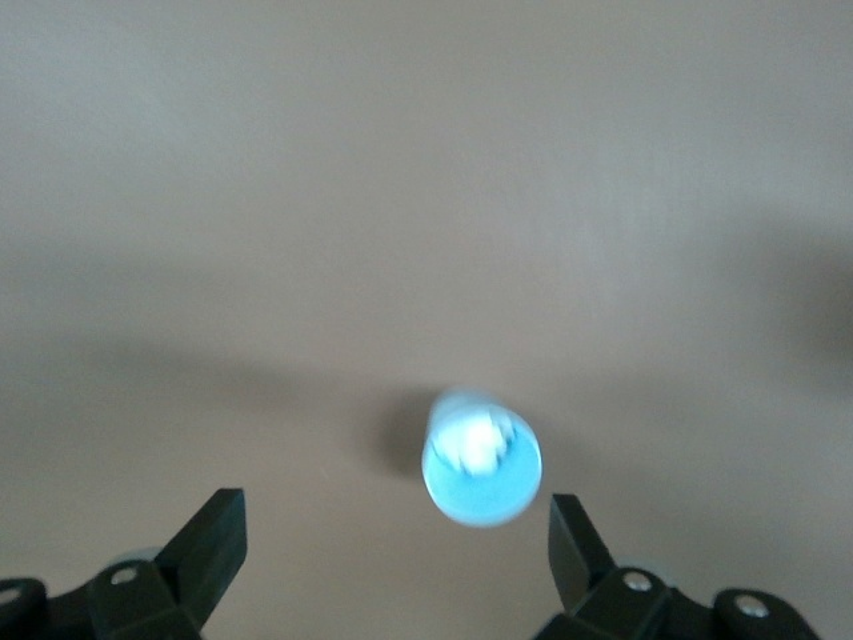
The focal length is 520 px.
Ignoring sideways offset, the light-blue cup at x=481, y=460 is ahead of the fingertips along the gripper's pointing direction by 8.5 in.
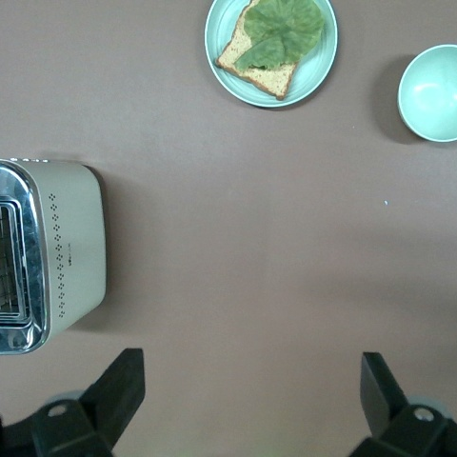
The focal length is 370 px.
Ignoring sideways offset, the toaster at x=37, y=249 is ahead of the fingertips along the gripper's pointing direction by 11.4 in.
